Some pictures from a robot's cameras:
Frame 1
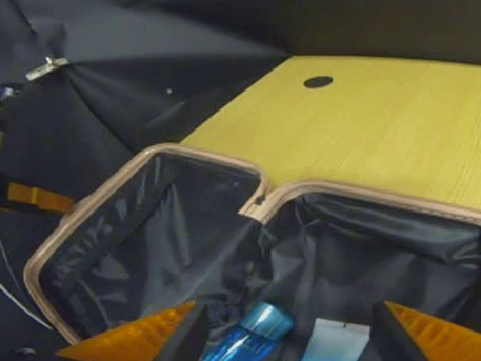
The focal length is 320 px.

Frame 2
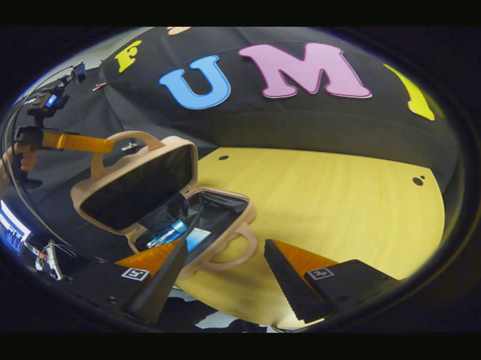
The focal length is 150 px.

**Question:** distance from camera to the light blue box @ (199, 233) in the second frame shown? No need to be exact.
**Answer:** 374 mm

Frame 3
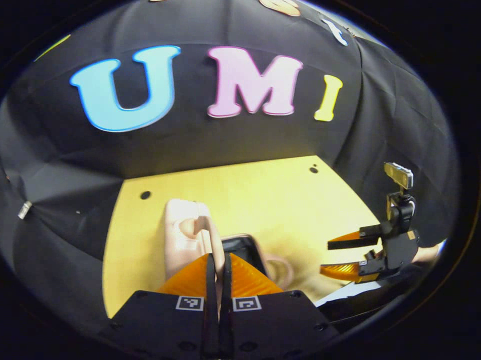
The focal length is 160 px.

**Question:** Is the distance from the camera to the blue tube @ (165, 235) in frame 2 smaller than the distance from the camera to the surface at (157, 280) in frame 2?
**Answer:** no

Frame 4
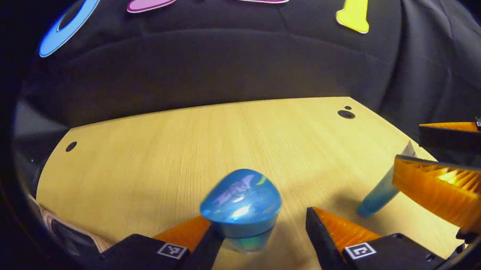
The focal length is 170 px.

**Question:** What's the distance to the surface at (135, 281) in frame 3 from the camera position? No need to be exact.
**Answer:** 241 mm

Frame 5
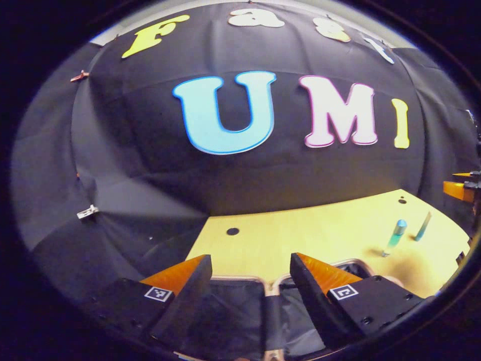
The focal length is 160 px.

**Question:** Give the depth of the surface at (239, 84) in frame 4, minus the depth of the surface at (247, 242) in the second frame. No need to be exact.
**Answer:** 79 mm

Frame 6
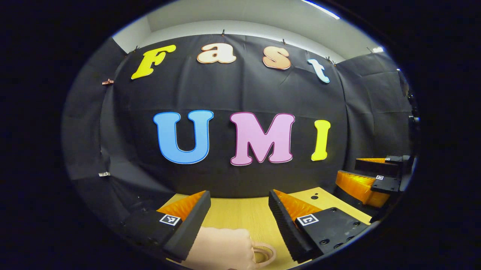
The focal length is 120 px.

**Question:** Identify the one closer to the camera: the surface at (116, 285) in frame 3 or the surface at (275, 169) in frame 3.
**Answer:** the surface at (116, 285) in frame 3

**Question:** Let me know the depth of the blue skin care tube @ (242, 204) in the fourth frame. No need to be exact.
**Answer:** 101 mm

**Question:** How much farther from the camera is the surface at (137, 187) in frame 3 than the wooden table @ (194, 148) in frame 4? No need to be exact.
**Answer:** 178 mm

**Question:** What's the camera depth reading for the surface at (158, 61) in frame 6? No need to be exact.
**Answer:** 488 mm

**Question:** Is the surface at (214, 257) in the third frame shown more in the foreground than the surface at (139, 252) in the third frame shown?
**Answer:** yes

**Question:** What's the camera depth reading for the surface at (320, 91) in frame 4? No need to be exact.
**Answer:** 486 mm

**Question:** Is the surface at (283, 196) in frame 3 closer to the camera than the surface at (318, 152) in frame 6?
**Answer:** yes

